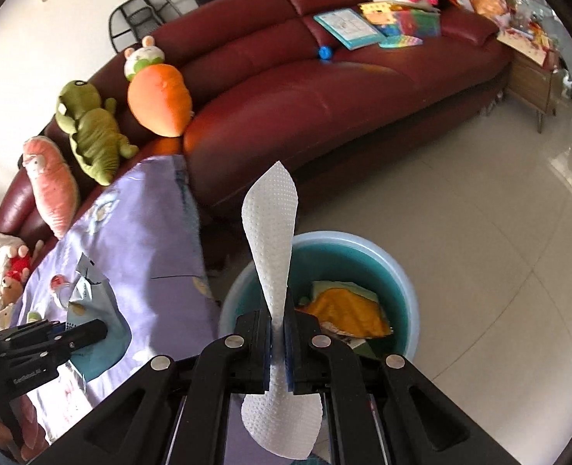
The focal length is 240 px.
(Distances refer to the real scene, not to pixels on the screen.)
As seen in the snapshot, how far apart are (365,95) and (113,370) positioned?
77.3 centimetres

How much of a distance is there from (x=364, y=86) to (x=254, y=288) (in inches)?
23.47

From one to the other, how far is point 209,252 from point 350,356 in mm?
690

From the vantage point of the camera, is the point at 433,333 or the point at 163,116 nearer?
the point at 433,333

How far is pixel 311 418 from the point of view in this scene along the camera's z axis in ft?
0.318

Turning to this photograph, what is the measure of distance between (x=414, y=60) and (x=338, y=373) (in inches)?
37.23

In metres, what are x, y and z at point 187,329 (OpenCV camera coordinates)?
(-0.113, 0.112, 0.242)

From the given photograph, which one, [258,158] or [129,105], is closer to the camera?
[258,158]

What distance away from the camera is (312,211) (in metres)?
0.881

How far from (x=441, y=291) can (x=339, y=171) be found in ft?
1.543

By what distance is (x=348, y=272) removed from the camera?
0.334 m

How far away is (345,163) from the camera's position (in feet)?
2.183

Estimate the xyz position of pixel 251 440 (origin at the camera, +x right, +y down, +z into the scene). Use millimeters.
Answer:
(-32, 209, 169)

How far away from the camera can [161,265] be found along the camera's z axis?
288 millimetres

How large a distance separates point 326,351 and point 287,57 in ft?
3.681

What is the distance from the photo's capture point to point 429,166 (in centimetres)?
82.2

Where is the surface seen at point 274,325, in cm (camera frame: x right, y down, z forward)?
(-0.4, 3.9, 9.3)

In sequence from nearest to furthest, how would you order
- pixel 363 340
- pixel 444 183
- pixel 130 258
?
pixel 363 340 < pixel 130 258 < pixel 444 183

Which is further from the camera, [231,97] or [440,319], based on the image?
[231,97]

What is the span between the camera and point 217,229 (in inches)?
25.65

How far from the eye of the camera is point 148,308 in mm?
234

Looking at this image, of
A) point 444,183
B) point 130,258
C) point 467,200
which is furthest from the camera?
point 444,183

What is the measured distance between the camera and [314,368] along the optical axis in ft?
0.225
